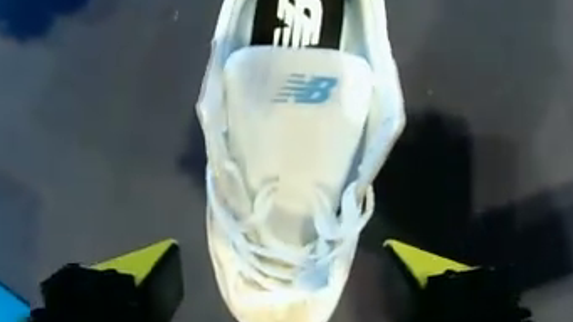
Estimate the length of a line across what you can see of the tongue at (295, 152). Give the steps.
True size ≈ 8.2 cm
Endpoints: (293, 208), (299, 49)
Apparent size = √((299 - 293)² + (208 - 49)²) = 159 px
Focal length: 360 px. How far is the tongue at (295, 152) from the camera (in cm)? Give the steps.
Distance = focal length × true size / apparent size = 360 × 8.2 / 159 = 18.6 cm
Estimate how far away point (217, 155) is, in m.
0.18
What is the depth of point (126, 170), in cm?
27.1
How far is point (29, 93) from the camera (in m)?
0.28
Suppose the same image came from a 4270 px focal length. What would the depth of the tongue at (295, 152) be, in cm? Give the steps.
Distance = focal length × true size / apparent size = 4270 × 8.2 / 159 = 220.2 cm
